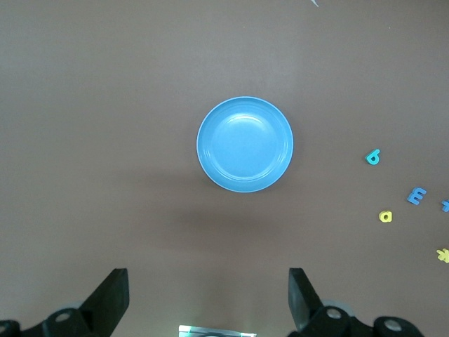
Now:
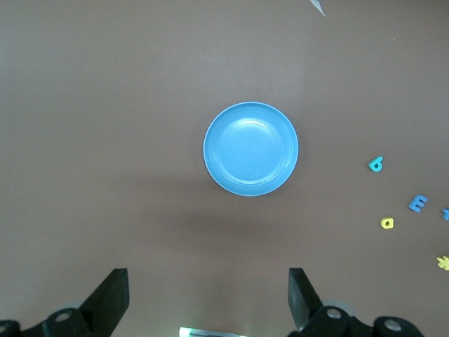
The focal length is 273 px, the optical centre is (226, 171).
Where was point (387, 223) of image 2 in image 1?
[385, 217]
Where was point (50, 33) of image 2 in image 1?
[38, 31]
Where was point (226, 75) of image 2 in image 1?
[218, 70]
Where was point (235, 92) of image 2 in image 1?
[227, 87]
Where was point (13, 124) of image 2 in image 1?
[5, 125]
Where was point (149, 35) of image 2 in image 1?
[139, 31]
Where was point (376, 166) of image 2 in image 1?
[373, 158]
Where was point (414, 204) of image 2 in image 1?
[413, 197]
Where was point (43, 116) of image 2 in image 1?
[34, 116]
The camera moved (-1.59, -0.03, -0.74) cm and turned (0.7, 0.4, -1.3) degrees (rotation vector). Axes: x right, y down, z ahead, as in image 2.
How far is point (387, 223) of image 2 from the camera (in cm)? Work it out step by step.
Same point in image 1: (385, 217)
Lens distortion: small
Corrected for the turn = (385, 217) rotated by (-0.7, -0.4, 1.3) degrees = (382, 224)
Parallax in x = 382 - 387 = -5 px, too small to triangulate
Estimated depth: about 61.6 cm
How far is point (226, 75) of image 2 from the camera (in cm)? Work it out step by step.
Same point in image 1: (218, 70)
Lens distortion: small
Corrected for the turn = (218, 70) rotated by (-0.7, -0.4, 1.3) degrees = (218, 74)
Parallax in x = 218 - 226 = -8 px, too small to triangulate
Estimated depth: about 56.3 cm
